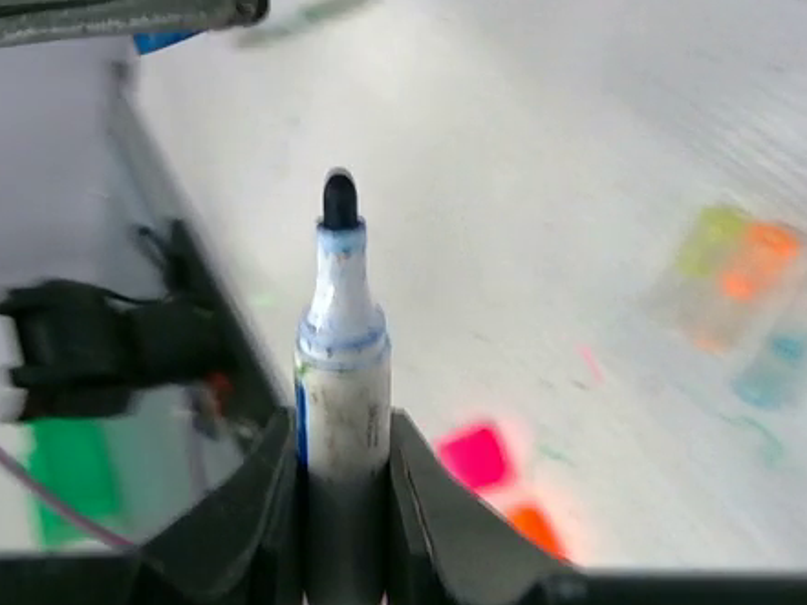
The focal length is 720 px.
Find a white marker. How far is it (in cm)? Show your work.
Position in the image: (344, 348)
Endpoints: (299, 431), (388, 431)
Size in pixels = 388 - 299 = 89 px
True size ~ 1.3 cm
Distance = focal length * true size / size in pixels = 720 * 1.3 / 89 = 10.5 cm
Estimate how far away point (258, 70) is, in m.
0.439
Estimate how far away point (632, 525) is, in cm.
25.1
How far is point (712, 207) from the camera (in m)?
0.212
